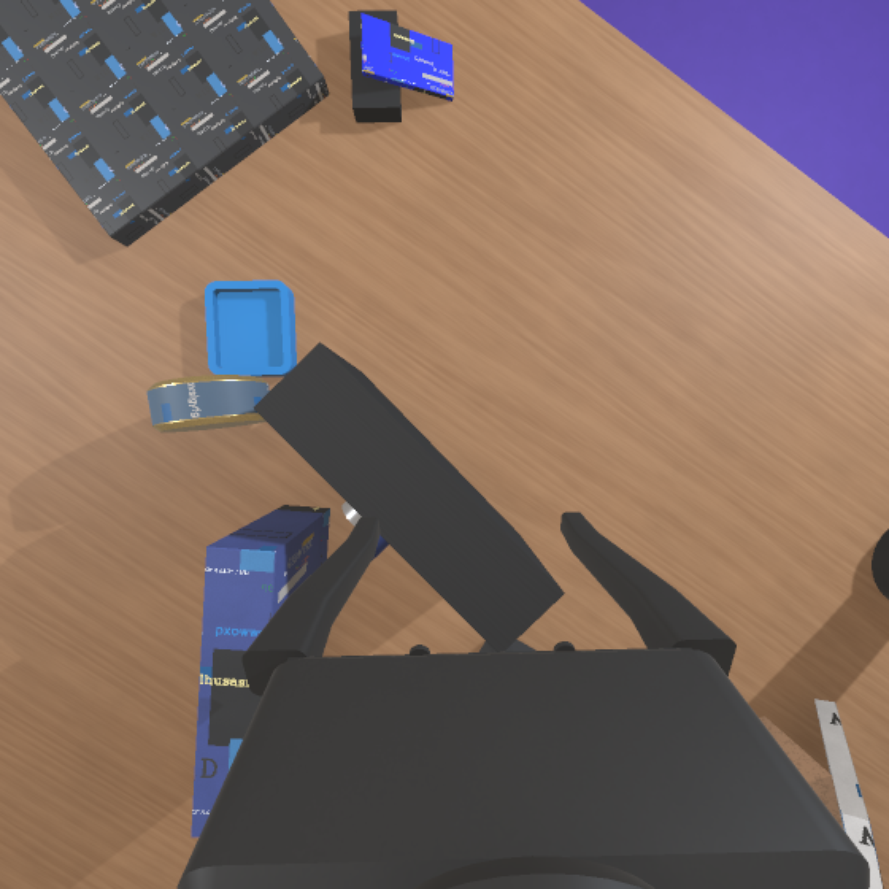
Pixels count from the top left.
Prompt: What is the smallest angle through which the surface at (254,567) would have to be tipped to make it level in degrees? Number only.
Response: 0

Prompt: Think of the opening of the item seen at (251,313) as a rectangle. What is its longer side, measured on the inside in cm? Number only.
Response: 6.8

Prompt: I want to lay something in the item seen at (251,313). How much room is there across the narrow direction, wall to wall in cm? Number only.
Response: 5.8

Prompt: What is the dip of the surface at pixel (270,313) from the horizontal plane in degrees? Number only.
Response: 0

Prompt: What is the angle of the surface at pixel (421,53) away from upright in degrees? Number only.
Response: 69

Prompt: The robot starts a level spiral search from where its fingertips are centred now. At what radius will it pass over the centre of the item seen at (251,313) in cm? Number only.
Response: 21.7

